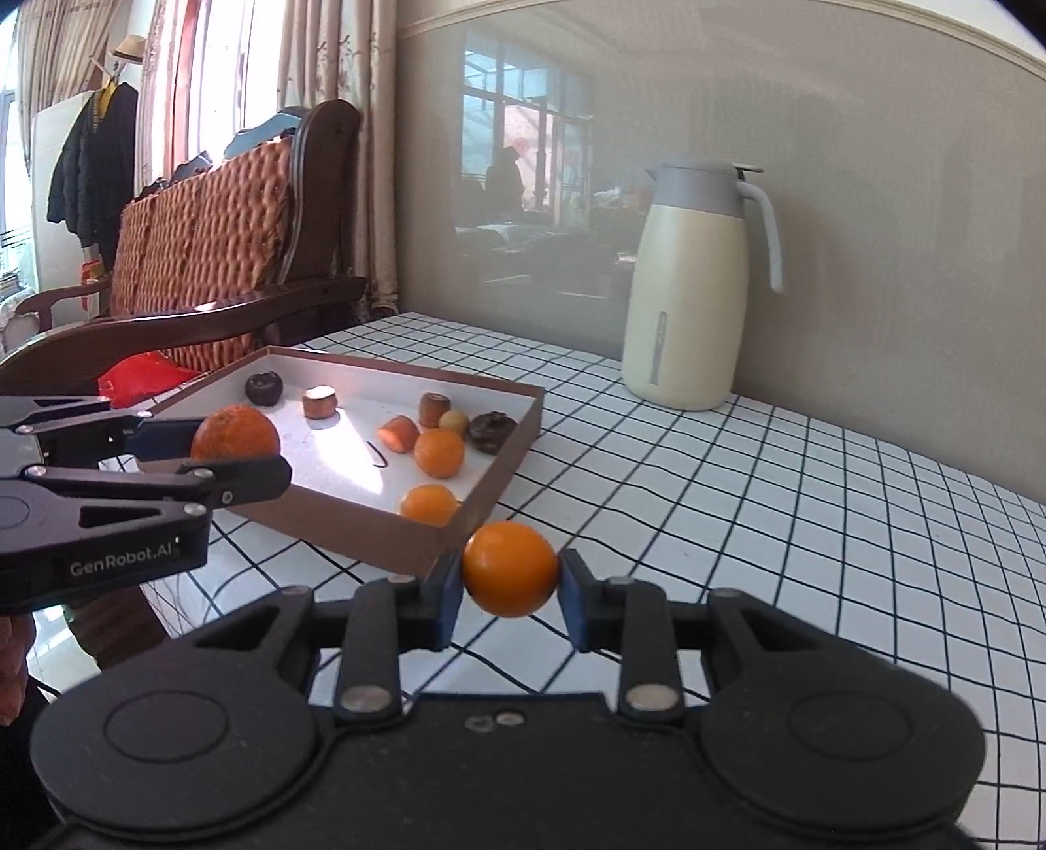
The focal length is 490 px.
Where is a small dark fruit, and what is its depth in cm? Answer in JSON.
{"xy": [263, 388], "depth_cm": 45.8}
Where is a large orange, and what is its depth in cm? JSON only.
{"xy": [510, 567], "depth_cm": 12.8}
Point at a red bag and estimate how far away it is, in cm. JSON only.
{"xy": [136, 379], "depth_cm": 75.0}
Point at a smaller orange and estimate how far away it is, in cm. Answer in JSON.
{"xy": [437, 450], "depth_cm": 35.9}
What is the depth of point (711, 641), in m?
0.081
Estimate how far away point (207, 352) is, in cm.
83.3
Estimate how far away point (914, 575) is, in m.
0.266
